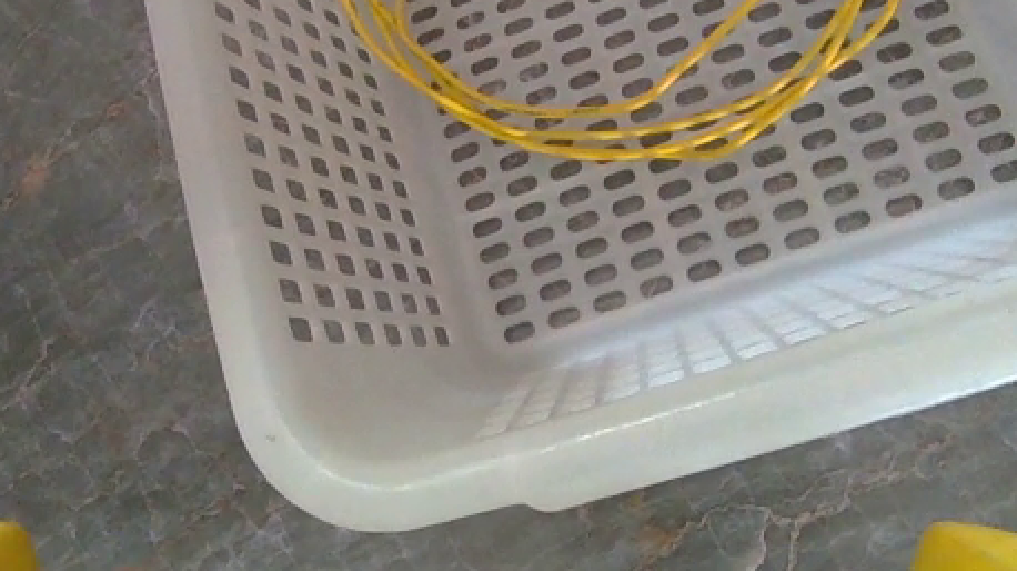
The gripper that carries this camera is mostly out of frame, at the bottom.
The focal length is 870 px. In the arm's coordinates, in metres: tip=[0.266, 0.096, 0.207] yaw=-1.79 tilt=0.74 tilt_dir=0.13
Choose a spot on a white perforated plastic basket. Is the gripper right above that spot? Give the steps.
White perforated plastic basket: at (163, 47)
Going straight down, the gripper lands at: (603, 510)
Gap right in the picture ≈ -0.110 m
Gap up in the picture ≈ 0.114 m
Picture right, in the arm's axes = (cos(yaw), sin(yaw)) = (cos(-1.79), sin(-1.79)) = (-0.217, -0.976)
Picture up, in the arm's axes = (-sin(yaw), cos(yaw)) = (0.976, -0.217)
Move = gap right · picture right + gap up · picture up = -0.110 · (-0.217, -0.976) + 0.114 · (0.976, -0.217) = (0.135, 0.083) m
Goal = tip + move = (0.266, 0.096) + (0.135, 0.083) = (0.401, 0.179) m
Length of the move = √(0.135² + 0.083²) = 0.158 m
Lined up (within 0.02 m)? 0.158 ≥ 0.02, so no
